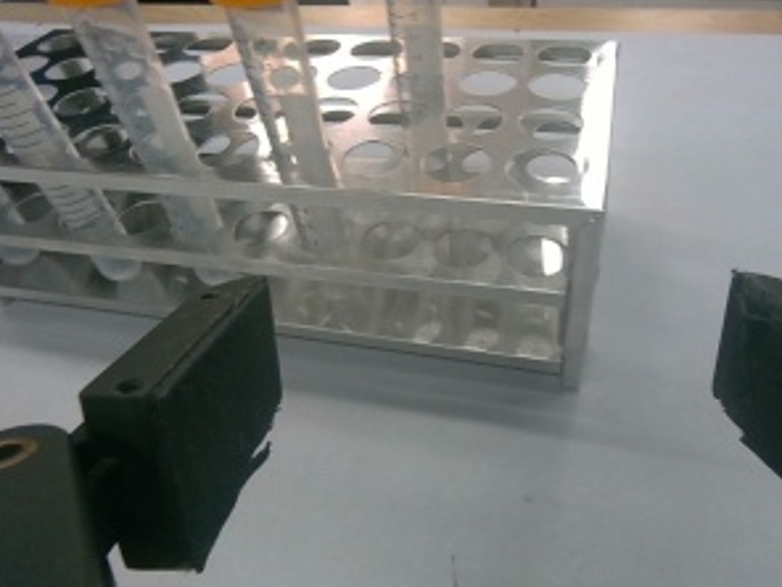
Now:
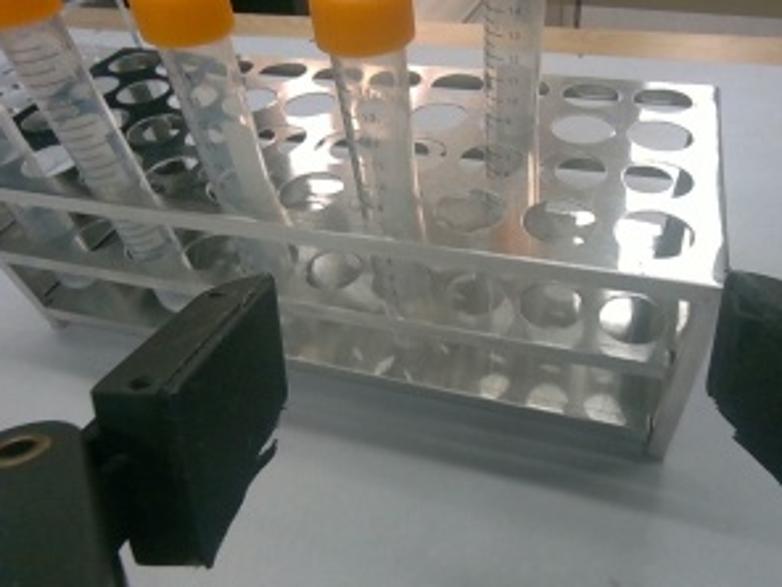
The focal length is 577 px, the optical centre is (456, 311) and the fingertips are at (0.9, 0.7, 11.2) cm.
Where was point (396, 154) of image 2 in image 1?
[302, 107]
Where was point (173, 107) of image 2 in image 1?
[101, 82]
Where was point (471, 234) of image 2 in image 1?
[382, 179]
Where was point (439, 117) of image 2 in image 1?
[357, 80]
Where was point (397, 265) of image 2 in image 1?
[316, 213]
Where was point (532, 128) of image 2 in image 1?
[440, 84]
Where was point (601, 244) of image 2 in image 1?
[499, 181]
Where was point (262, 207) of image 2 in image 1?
[184, 165]
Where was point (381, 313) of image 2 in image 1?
[308, 263]
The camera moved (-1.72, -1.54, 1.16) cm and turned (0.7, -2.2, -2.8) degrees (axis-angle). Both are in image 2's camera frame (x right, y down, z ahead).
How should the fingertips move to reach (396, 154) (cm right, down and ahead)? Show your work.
Same point in image 1: (302, 107)
Lens distortion: small
Corrected for the turn = (302, 107) rotated by (-0.7, 2.2, 2.8) degrees = (336, 110)
Parallax in x = 336 - 396 = -60 px
Pixels from centre = 336 - 456 = -120 px
Depth = (focal length * move right - pixels from centre * move ahead) / parallax = (577 * (-1.72) - (-120) * 1.16) / (-60) = (-992.44 - (-139.2)) / (-60) = -853.24 / (-60) = 14.2 cm
Right of the camera = (x - centre x) * depth / focal length = (396 - 456) * 14.2 / 577 = -1.5 cm
Down from the camera = (y - centre y) * depth / focal length = (154 - 311) * 14.2 / 577 = -3.9 cm
Offset = (right, down, depth) - fingertips = (-1.5, -3.9, 14.2) - (0.9, 0.7, 11.2) = (-2.4, -4.6, 3.0) cm
Between the fingers? no
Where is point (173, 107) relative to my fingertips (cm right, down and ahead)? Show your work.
Same point in image 1: (101, 82)
Lens distortion: small
Corrected for the turn = (101, 82) rotated by (-0.7, 2.2, 2.8) degrees = (143, 79)
Parallax in x = 143 - 173 = -30 px
Pixels from centre = 143 - 456 = -313 px
Depth = (focal length * move right - pixels from centre * move ahead) / parallax = (577 * (-1.72) - (-313) * 1.16) / (-30) = (-992.44 - (-363.08)) / (-30) = -629.36 / (-30) = 21.0 cm
Right of the camera = (x - centre x) * depth / focal length = (173 - 456) * 21.0 / 577 = -10.3 cm
Down from the camera = (y - centre y) * depth / focal length = (107 - 311) * 21.0 / 577 = -7.4 cm
Offset = (right, down, depth) - fingertips = (-10.3, -7.4, 21.0) - (0.9, 0.7, 11.2) = (-11.2, -8.1, 9.8) cm
Between the fingers? no
